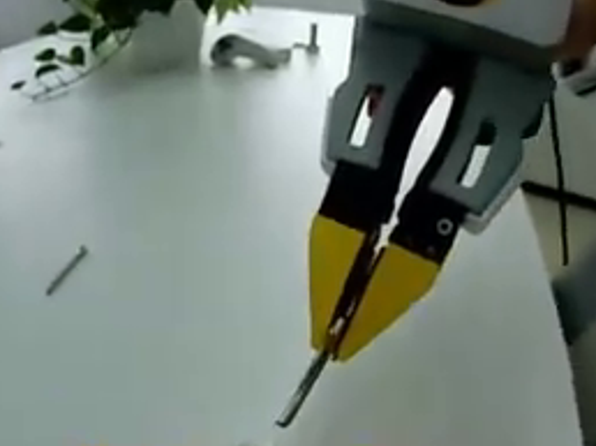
* **larger camera distance the spot at <594, 271> or the spot at <63, 165>:** the spot at <63, 165>
* **estimated depth of the spot at <306, 303>:** 29.0 cm
* **Euclidean the spot at <63, 165>–the spot at <151, 278>:** 21.9 cm
